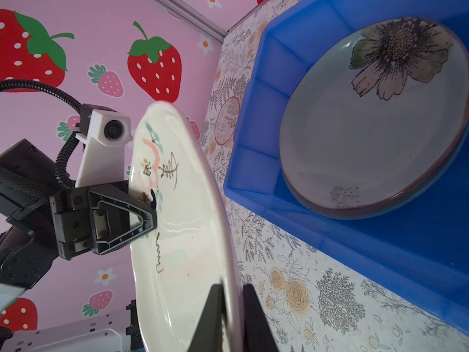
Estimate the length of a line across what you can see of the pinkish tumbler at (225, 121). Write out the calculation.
Actual size: about 12.8 cm
Edge pixels: (219, 144), (233, 96)
Apparent size = sqrt((233 - 219)^2 + (144 - 96)^2) = 50 px
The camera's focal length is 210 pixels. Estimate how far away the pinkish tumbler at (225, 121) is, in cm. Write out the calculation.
Distance from the camera = focal length * actual size / apparent size = 210 * 12.8 / 50 = 53.8 cm
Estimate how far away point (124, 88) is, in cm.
62.6
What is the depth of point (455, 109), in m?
0.159
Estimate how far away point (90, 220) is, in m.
0.211
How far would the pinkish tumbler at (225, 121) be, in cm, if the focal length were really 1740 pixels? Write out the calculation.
Distance from the camera = focal length * actual size / apparent size = 1740 * 12.8 / 50 = 445.4 cm
